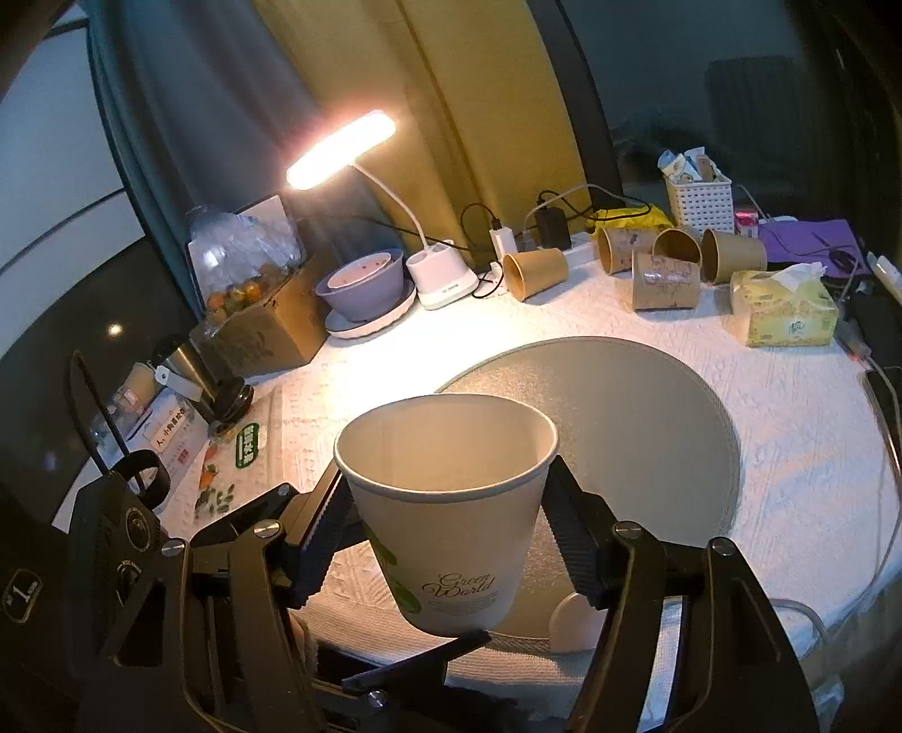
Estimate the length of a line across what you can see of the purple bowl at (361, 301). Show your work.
Physical span ≈ 13.7 cm
Opposite edges: (328, 305), (403, 274)
Span in the image = √((403 − 328)² + (305 − 274)²) = 81 px
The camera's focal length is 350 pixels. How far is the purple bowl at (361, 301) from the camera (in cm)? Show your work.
Depth = focal length × physical span ÷ span in the image = 350 × 13.7 ÷ 81 = 59.2 cm
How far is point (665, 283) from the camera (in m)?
0.326
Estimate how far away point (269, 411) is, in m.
0.487
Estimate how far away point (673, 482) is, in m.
0.209
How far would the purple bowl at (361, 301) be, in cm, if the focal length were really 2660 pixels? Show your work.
Depth = focal length × physical span ÷ span in the image = 2660 × 13.7 ÷ 81 = 449.9 cm
